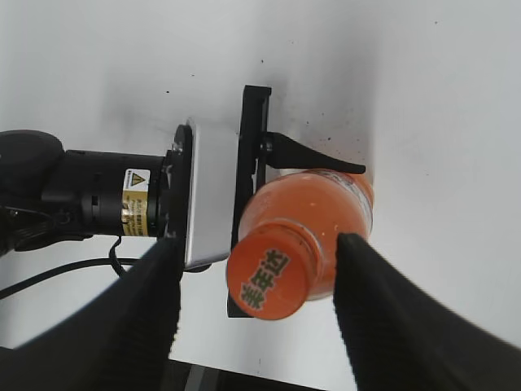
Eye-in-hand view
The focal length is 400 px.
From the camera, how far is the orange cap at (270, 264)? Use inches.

Its depth is about 5.1 inches.

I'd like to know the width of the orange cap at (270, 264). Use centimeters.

I'd say 3.2 centimeters.

